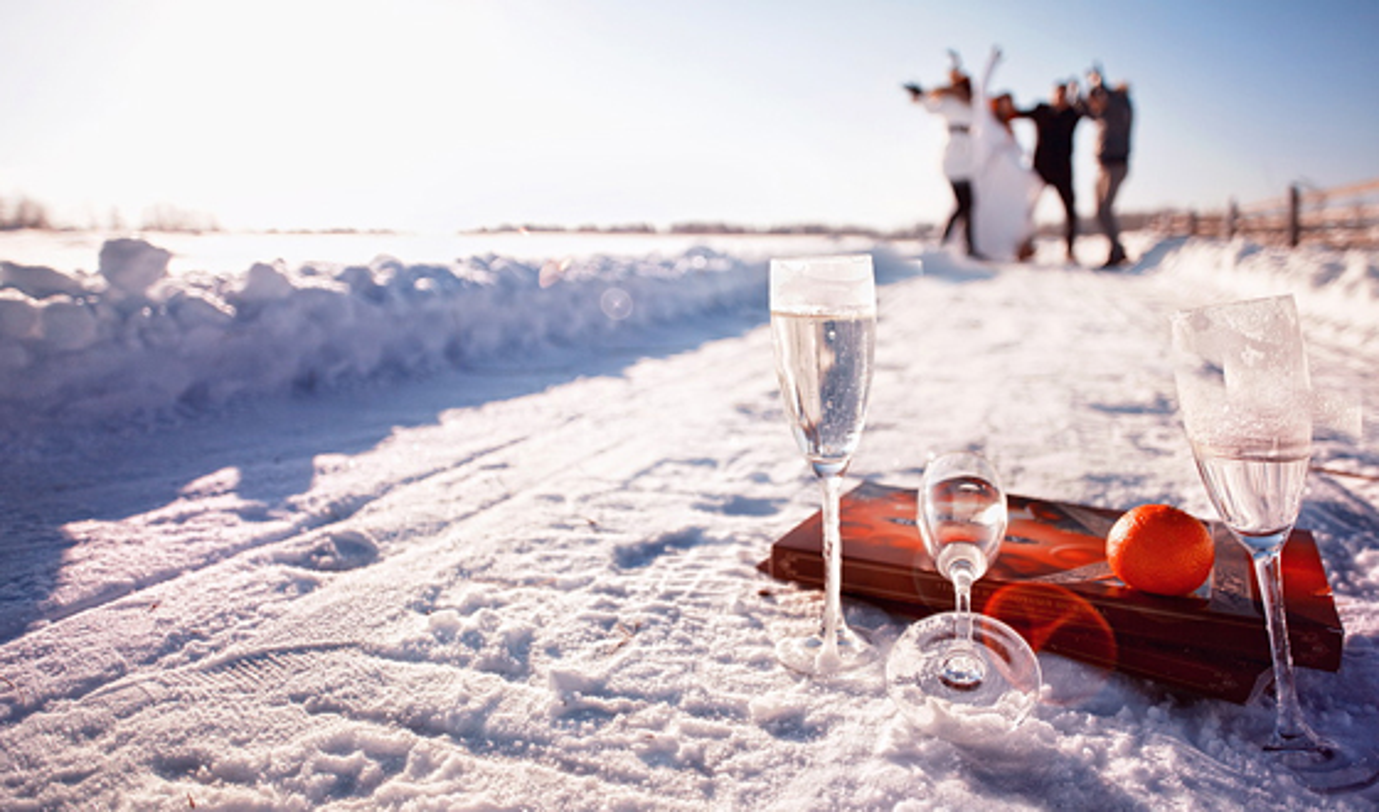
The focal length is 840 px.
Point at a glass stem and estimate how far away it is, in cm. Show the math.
Location: (1279, 648)
Edge pixels: (1266, 552), (1291, 739)
Apparent size = √((1291 - 1266)² + (739 - 552)²) = 189 px
Real size ≈ 10.0 cm
Depth = focal length × real size / apparent size = 840 × 10.0 / 189 = 44.4 cm
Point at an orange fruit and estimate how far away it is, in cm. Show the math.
Location: (1161, 549)
Edge pixels: (1106, 537), (1212, 562)
Apparent size = √((1212 - 1106)² + (562 - 537)²) = 109 px
Real size ≈ 6.1 cm
Depth = focal length × real size / apparent size = 840 × 6.1 / 109 = 47.0 cm
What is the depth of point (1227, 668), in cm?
46.2
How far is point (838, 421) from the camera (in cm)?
47.1
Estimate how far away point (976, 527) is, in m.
0.472
